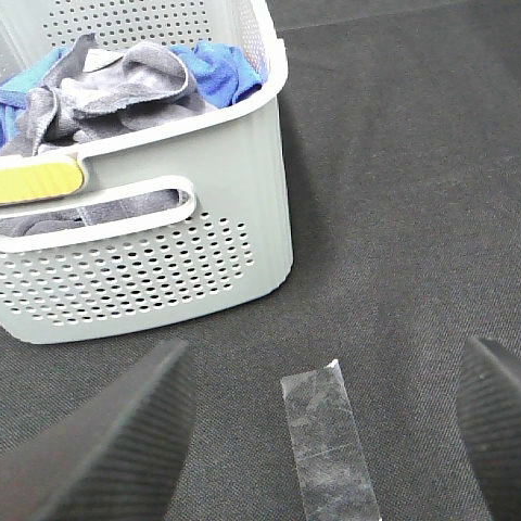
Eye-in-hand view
If the gripper moves 10 inches in the direction it points, is it still short of the bright blue cloth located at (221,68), or not? Answer yes or no. -> Yes.
Is the yellow tag at a distance of less than 5.2 inches from the tips of the gripper fingers? Answer yes or no. -> No.
How far left or right should I steer the arm to line up with the grey-lavender towel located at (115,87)? -> Left by 6.5 inches.
Check whether the grey perforated basket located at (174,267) sits less than 5 inches away from the jaw tips. Answer yes or no. -> No.
The grey-lavender towel — depth? -> 17.2 inches.
how much do we translate the arm in the plane normal to the approach direction to target the bright blue cloth -> Left by 3.5 inches and up by 1.6 inches.
